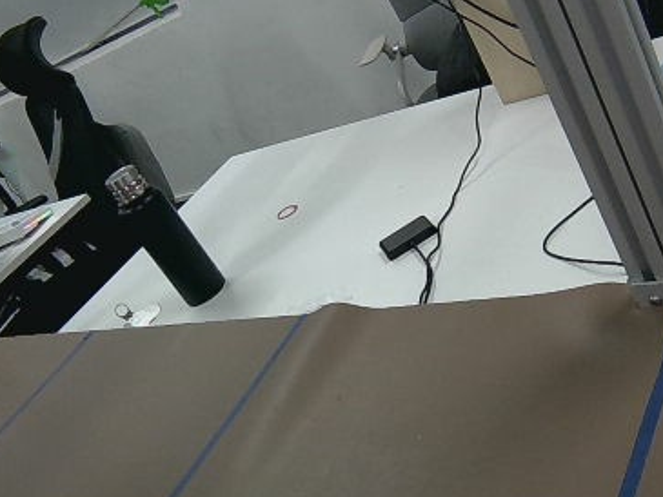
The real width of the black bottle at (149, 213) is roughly 7 centimeters.
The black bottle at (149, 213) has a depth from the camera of 120 centimeters.
